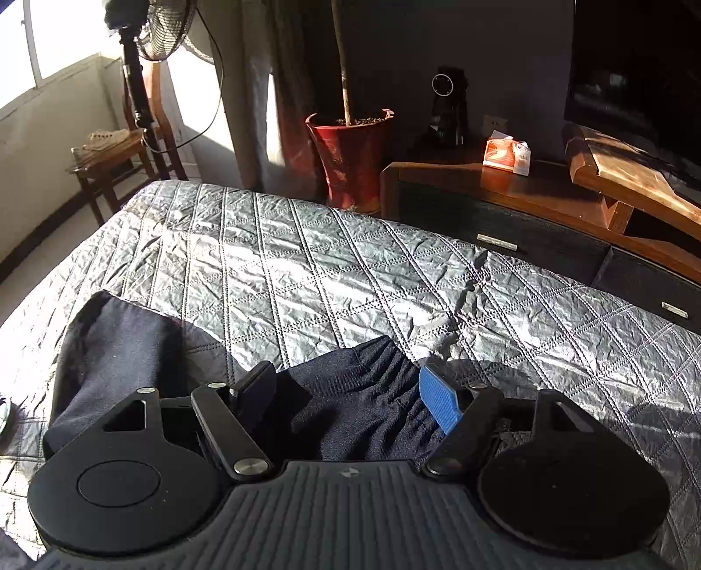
### Give me the depth of point (x=323, y=480). [centimeters] Format: JSON
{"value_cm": 5.3}

### How far is point (x=284, y=39) from me, looking through this camera, in centimeters? Format: JSON
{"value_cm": 80.3}

### If you stretched a string from point (x=161, y=77) straight to point (x=323, y=480), how long would it be, in centimeters? Format: JSON
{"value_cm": 146.2}

### Would you say point (x=541, y=236) or point (x=178, y=360) is farther from the camera? Format: JSON
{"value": "point (x=541, y=236)"}

